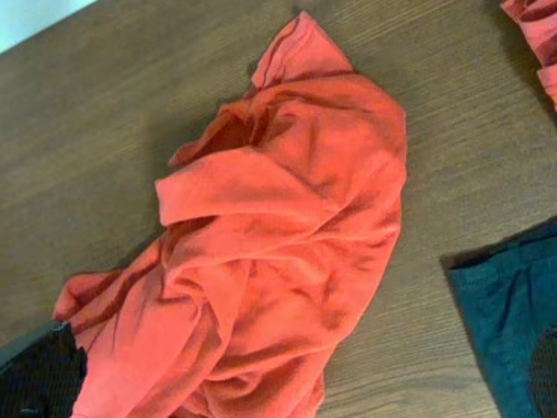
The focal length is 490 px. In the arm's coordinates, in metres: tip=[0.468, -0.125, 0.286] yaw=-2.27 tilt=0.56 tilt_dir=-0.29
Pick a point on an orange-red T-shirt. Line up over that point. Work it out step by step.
Orange-red T-shirt: at (278, 231)
Going straight down, the gripper lands at: (396, 244)
Offset right in the picture ≈ -0.077 m
Offset up in the picture ≈ 0.011 m
Picture right, in the arm's axes = (cos(yaw), sin(yaw)) = (cos(-2.27), sin(-2.27)) = (-0.644, -0.765)
Picture up, in the arm's axes = (-sin(yaw), cos(yaw)) = (0.765, -0.644)
Move = offset right * picture right + offset up * picture up = -0.077 * (-0.644, -0.765) + 0.011 * (0.765, -0.644) = (0.058, 0.052) m
Target = tip + move = (0.468, -0.125) + (0.058, 0.052) = (0.526, -0.073) m
Distance to move = sqrt(0.058^2 + 0.052^2) = 0.078 m
Lined up already (within 0.02 m)? 0.078 >= 0.02, so no
